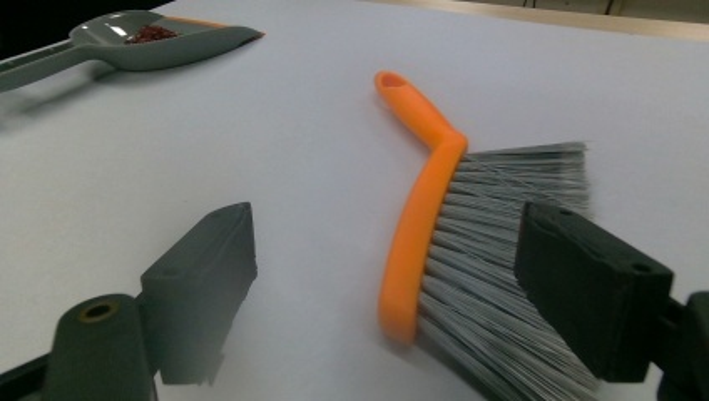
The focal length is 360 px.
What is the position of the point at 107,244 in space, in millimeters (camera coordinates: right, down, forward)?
(-131, 24, 192)

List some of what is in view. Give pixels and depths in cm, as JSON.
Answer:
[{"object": "bristles", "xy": [502, 251], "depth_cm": 14.2}]

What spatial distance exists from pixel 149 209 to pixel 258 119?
0.331 feet

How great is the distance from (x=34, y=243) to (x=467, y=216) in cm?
23.0

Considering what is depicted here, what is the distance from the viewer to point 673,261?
0.492 ft

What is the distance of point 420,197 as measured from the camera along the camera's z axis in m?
0.164

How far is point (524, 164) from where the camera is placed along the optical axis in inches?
6.99

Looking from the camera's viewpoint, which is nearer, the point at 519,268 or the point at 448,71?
the point at 519,268

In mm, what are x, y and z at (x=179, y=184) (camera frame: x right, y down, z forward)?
(-107, -9, 223)

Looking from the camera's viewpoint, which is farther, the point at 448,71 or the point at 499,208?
the point at 448,71

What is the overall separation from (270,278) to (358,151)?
3.92 inches

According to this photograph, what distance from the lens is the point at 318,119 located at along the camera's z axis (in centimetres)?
26.0

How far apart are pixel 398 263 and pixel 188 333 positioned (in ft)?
0.289

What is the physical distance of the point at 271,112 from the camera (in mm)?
274

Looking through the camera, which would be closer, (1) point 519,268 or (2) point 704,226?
(1) point 519,268

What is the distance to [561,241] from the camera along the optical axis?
0.076 m

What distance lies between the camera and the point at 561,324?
7.7cm

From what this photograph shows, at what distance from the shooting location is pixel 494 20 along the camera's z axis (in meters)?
0.354
